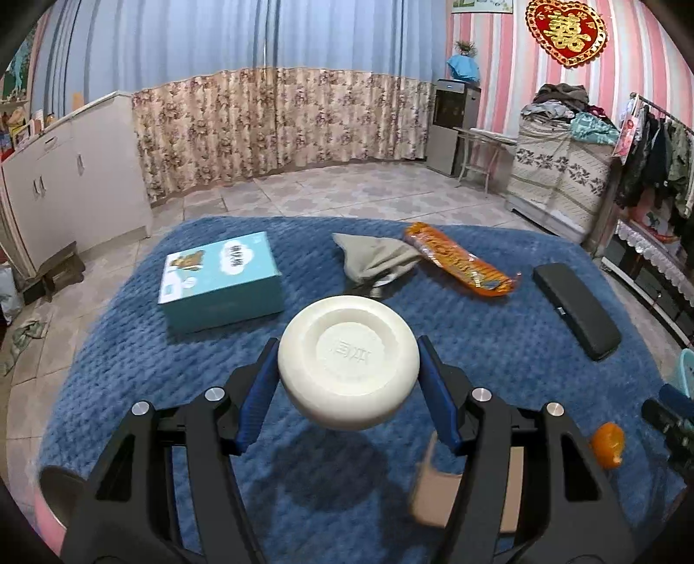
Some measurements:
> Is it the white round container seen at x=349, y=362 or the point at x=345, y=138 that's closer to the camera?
white round container seen at x=349, y=362
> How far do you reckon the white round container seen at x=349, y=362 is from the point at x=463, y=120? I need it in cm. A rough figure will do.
280
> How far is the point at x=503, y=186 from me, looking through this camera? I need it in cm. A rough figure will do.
210
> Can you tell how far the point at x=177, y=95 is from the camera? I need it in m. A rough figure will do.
1.35
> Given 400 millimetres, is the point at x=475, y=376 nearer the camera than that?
Yep.
